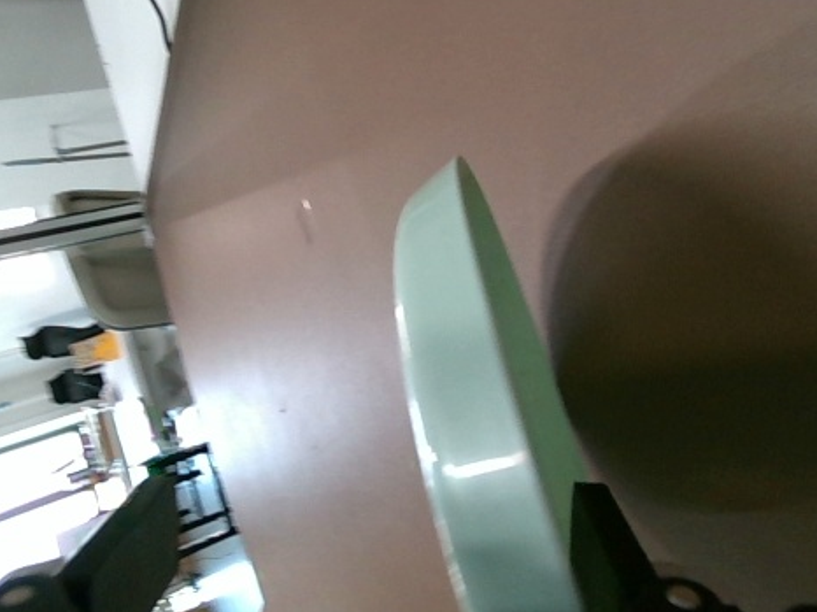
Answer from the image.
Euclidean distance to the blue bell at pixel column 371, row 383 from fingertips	not visible
